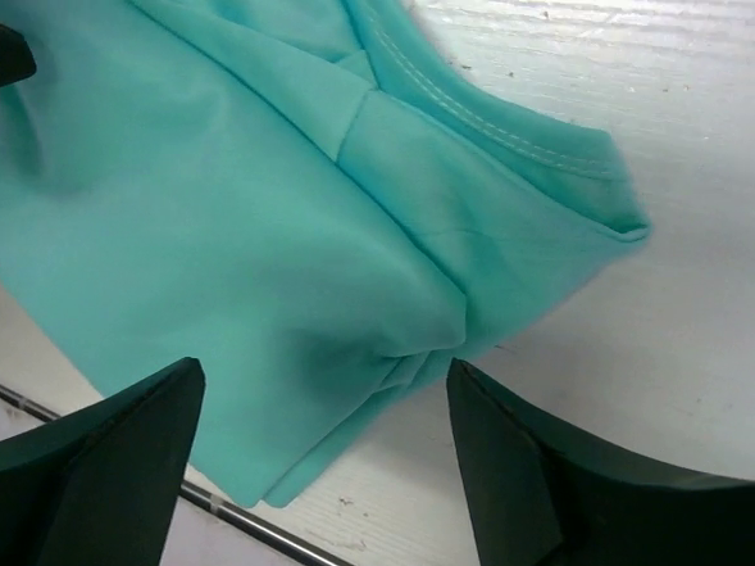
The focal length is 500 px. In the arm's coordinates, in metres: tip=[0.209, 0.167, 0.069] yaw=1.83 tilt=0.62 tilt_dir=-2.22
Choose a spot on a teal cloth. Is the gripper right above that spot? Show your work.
Teal cloth: at (263, 189)
Going straight down, the gripper lands at: (369, 325)
Offset right in the image ≈ -0.041 m
Offset up in the image ≈ 0.045 m
Image right, in the arm's axes = (cos(yaw), sin(yaw)) = (cos(1.83), sin(1.83)) = (-0.256, 0.967)
Image up, in the arm's axes = (-sin(yaw), cos(yaw)) = (-0.967, -0.256)
Move = offset right × image right + offset up × image up = -0.041 × (-0.256, 0.967) + 0.045 × (-0.967, -0.256) = (-0.033, -0.051) m
New position = tip + move = (0.209, 0.167) + (-0.033, -0.051) = (0.176, 0.116) m
Length of the move = √((-0.033)² + (-0.051)²) = 0.061 m
Lined up (within 0.02 m)? 0.061 ≥ 0.02, so no
